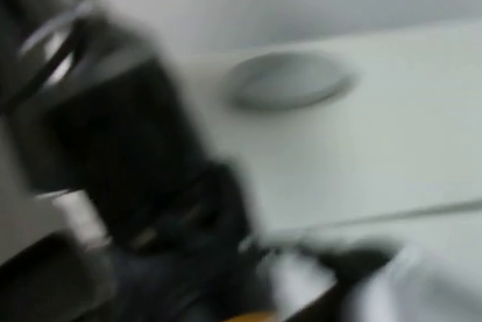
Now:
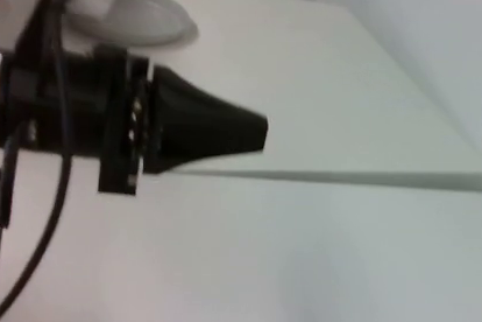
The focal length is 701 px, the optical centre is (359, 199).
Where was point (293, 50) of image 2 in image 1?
[454, 76]
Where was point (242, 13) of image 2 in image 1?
[399, 52]
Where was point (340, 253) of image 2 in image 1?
out of view
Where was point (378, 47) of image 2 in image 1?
out of view
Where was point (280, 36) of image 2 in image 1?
[439, 65]
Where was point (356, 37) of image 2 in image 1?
out of view
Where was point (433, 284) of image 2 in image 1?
out of view
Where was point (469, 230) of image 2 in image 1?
out of view
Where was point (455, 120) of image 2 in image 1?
out of view
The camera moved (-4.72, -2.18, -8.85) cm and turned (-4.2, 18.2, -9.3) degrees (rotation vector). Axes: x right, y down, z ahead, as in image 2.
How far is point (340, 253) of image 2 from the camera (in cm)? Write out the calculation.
Same point in image 1: out of view, so can't triangulate
Depth ~ 67.4 cm
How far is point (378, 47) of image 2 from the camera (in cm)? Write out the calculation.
Same point in image 1: out of view, so can't triangulate
Depth ~ 112.4 cm
